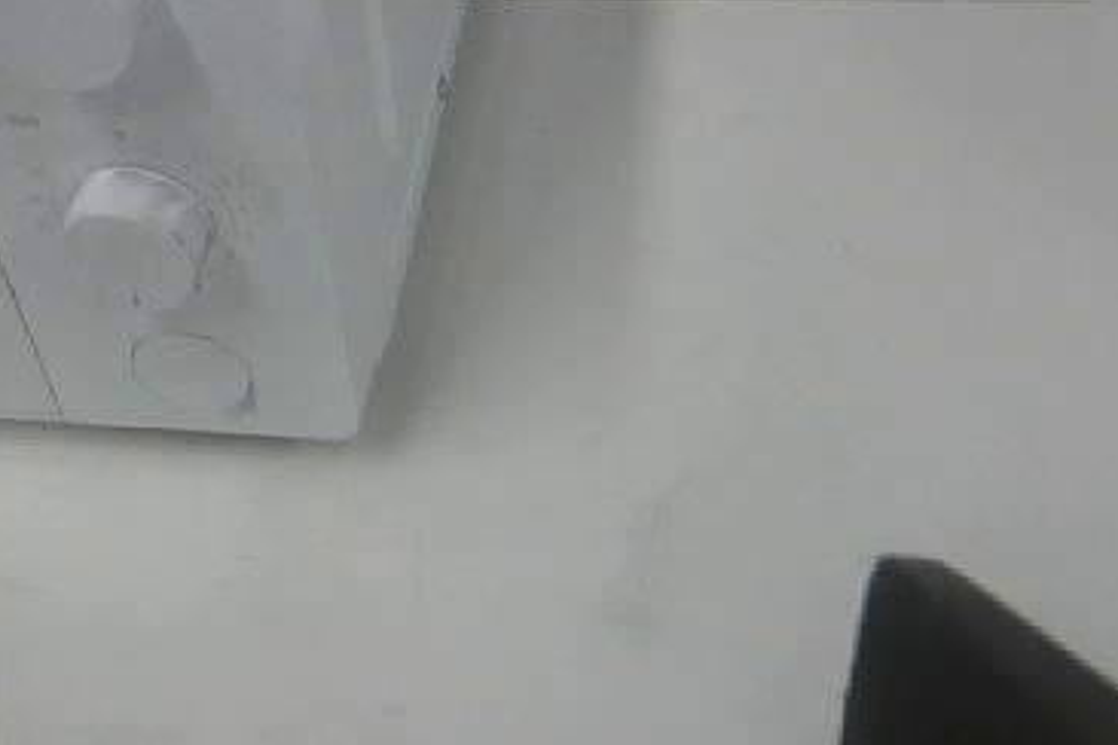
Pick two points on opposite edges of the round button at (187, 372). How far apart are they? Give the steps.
Actual size: about 3.4 cm
Edges: (135, 372), (248, 372)
Size in the image = 248 - 135 = 113 px
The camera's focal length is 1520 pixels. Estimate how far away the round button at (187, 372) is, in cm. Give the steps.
Distance from the camera = focal length * actual size / size in the image = 1520 * 3.4 / 113 = 45.7 cm
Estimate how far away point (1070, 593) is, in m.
0.415
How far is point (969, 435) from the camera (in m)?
0.454
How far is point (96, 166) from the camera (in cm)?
38.4
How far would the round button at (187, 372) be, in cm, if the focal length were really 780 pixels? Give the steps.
Distance from the camera = focal length * actual size / size in the image = 780 * 3.4 / 113 = 23.5 cm
